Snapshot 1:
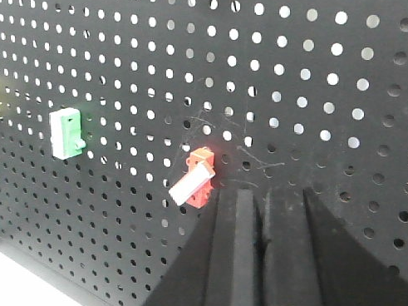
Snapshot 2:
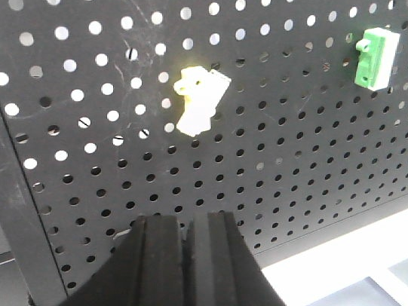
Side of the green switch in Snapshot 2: right.
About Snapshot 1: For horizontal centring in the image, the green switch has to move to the right.
